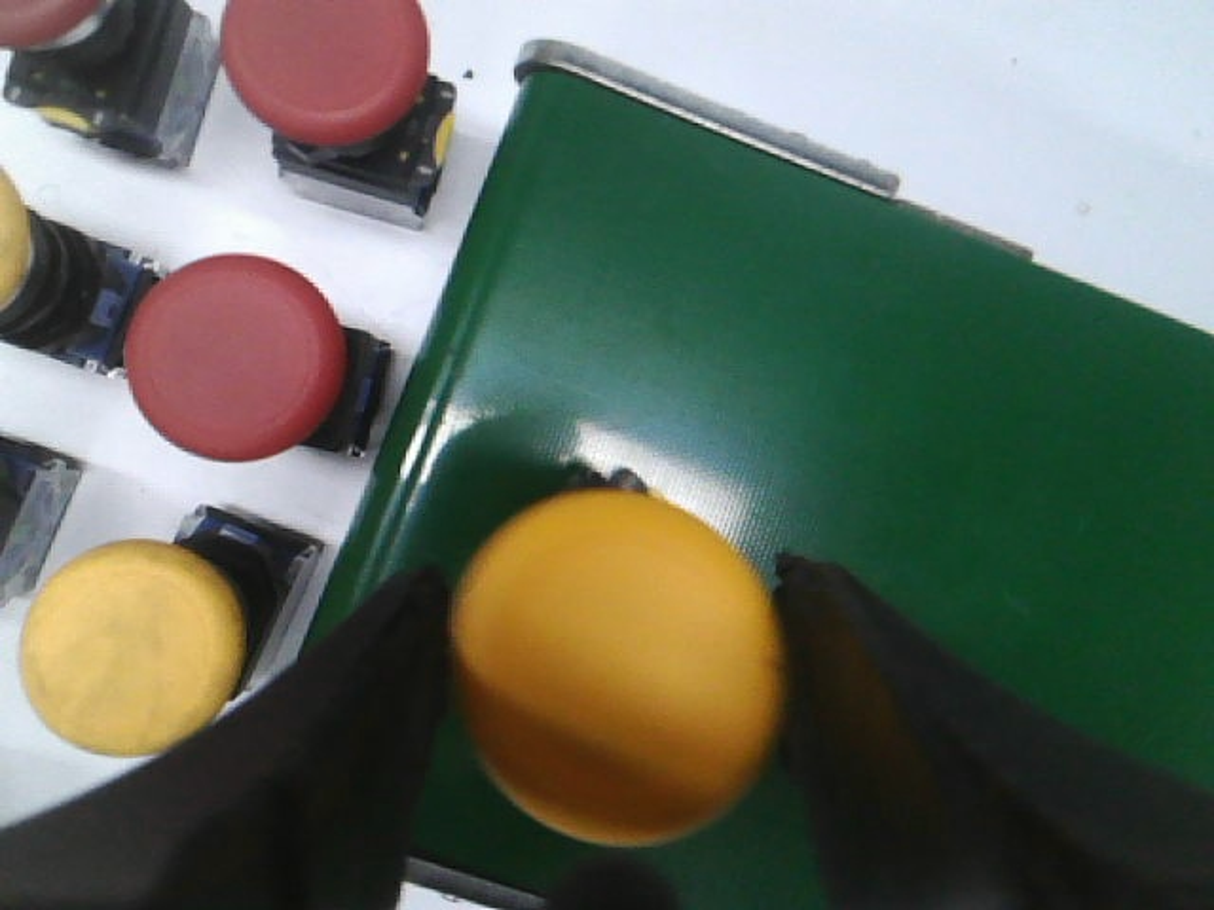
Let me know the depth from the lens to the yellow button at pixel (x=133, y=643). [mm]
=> Around 165 mm
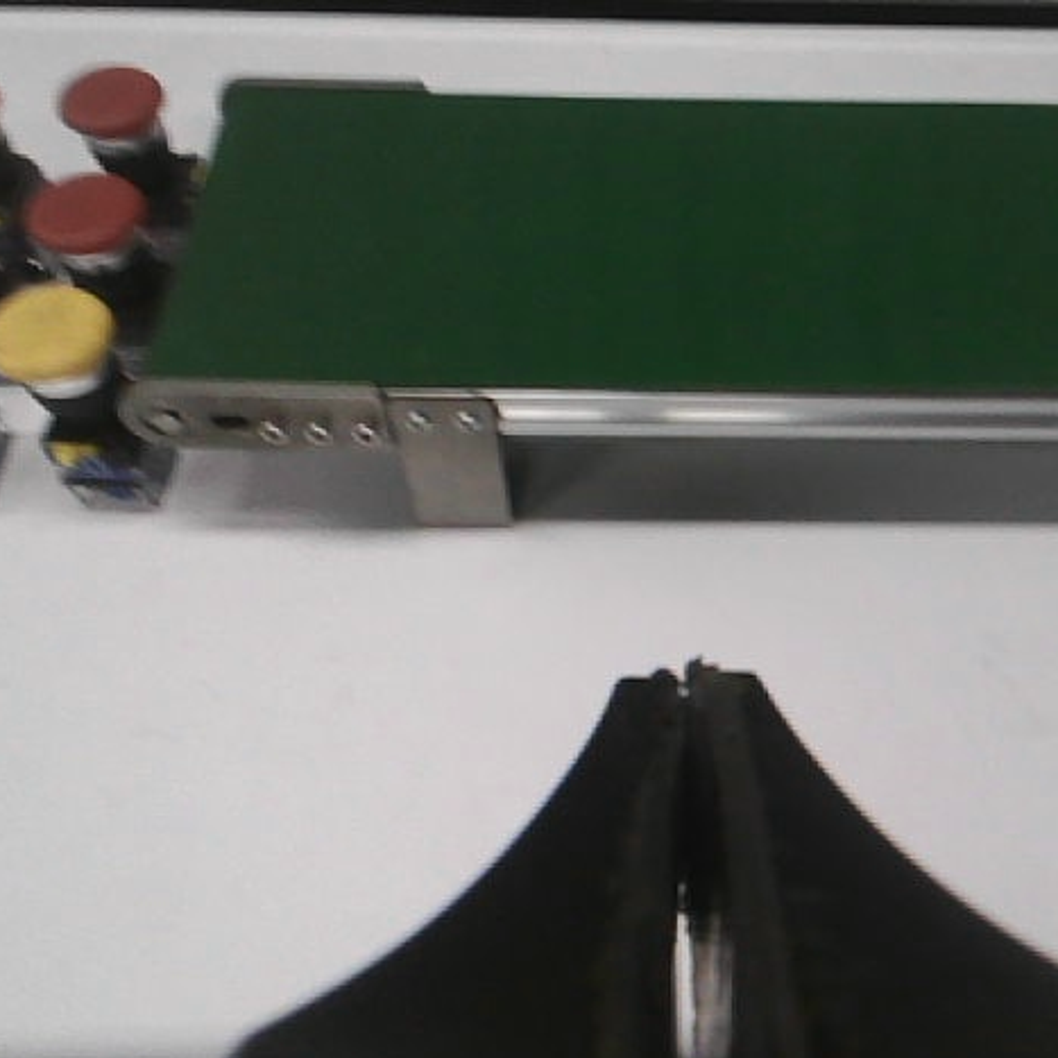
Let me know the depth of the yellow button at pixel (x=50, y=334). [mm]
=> Around 351 mm
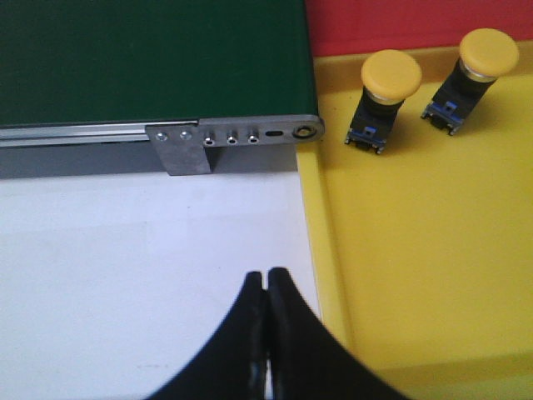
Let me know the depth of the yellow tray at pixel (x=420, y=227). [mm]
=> Around 301 mm
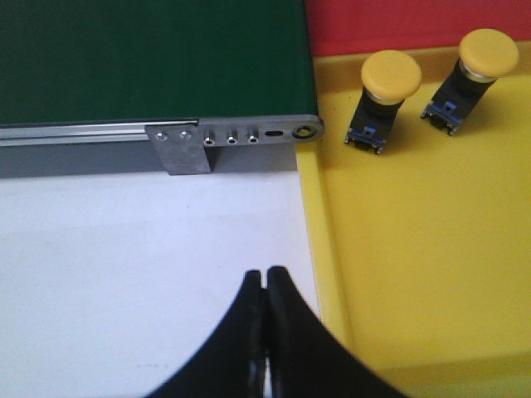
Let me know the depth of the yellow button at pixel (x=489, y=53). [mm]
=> Around 266 mm
